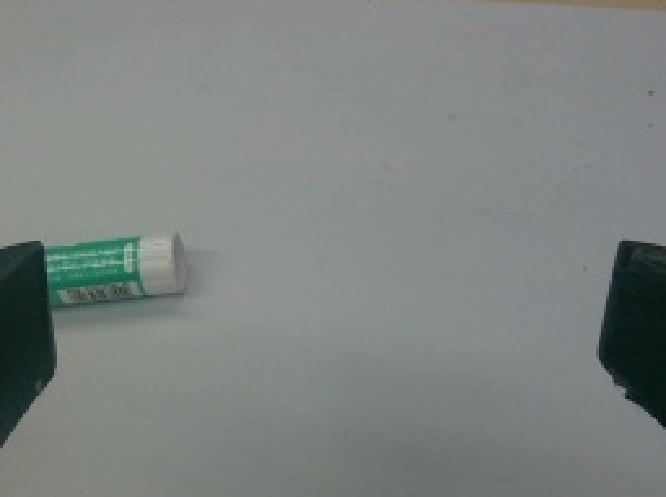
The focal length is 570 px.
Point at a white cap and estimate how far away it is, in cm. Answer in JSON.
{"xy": [164, 270], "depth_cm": 22.3}
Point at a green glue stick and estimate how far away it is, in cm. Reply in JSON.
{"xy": [102, 270], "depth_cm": 22.3}
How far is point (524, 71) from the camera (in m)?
0.310
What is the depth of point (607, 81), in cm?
29.7
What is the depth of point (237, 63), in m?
0.349
